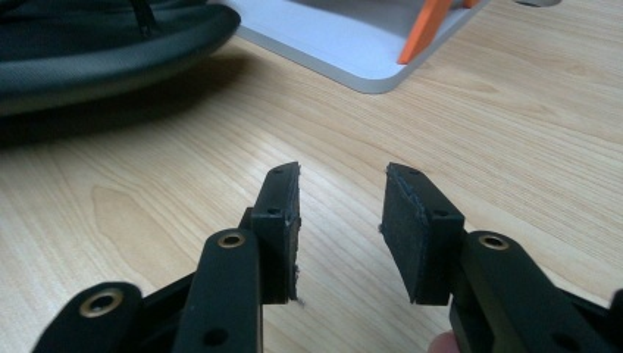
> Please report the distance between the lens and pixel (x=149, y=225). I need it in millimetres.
168 millimetres from the camera.
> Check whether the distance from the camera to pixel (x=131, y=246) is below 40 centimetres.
Yes.
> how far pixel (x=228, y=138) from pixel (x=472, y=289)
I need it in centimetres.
That's roughly 17.2 centimetres.
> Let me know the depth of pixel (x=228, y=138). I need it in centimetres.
Roughly 20.5 centimetres from the viewpoint.
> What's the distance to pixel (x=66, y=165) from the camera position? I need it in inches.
Around 7.7 inches.
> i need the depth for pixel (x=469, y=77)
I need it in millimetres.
Pixel (x=469, y=77) sits about 234 millimetres away.
